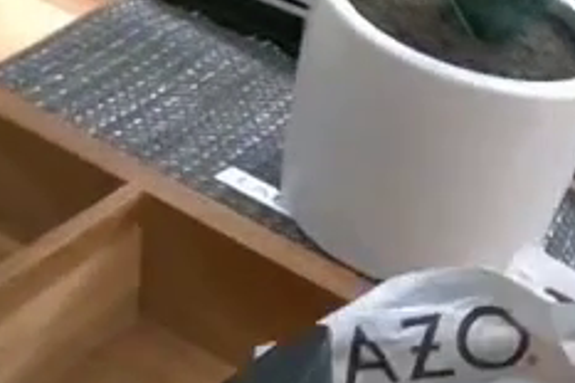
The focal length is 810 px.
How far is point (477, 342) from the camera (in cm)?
10.8
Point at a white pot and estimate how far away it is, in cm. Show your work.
Location: (435, 147)
Edges: (297, 75), (572, 171)
Size in pixels = sqrt((572 - 297)**2 + (171 - 75)**2) = 291 px
Real size ~ 8.6 cm
Distance from the camera = focal length * real size / size in pixels = 810 * 8.6 / 291 = 23.9 cm
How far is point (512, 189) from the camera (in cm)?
23.0
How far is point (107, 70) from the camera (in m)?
0.298
